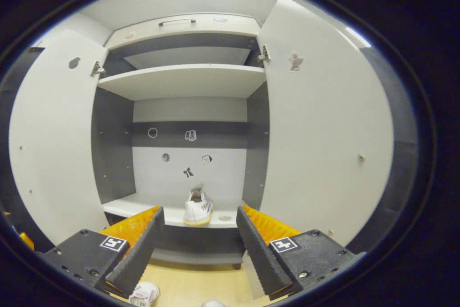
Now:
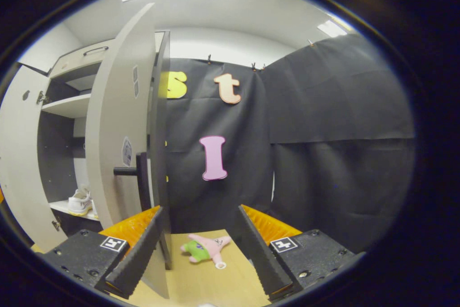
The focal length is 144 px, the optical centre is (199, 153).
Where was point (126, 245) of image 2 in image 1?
on the gripper
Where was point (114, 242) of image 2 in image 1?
on the gripper
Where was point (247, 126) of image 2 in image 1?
hidden
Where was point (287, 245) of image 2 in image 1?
on the gripper
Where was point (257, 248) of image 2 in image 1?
on the gripper
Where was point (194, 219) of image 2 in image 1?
hidden
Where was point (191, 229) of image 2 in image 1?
hidden
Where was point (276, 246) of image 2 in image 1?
on the gripper
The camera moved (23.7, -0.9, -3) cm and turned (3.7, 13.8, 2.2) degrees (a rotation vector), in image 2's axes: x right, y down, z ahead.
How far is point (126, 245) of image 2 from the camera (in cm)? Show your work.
Same point in image 1: it moves with the camera, so can't triangulate
Depth by eye ≈ 6.4 cm
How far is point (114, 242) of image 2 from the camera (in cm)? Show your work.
Same point in image 1: it moves with the camera, so can't triangulate
Depth by eye ≈ 6.3 cm
